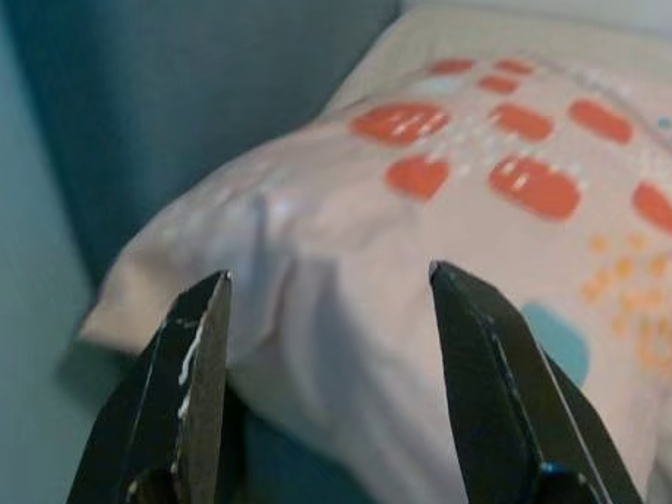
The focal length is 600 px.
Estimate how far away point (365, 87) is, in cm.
85.0
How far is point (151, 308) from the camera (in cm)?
43.1
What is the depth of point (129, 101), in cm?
40.4
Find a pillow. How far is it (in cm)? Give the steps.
Location: (584, 186)
Opposite edges: (273, 142), (668, 385)
Size in pixels = sqrt((668 - 273)^2 + (385 - 142)^2) = 464 px
True size ≈ 30.8 cm
Distance = focal length * true size / size in pixels = 600 * 30.8 / 464 = 39.8 cm
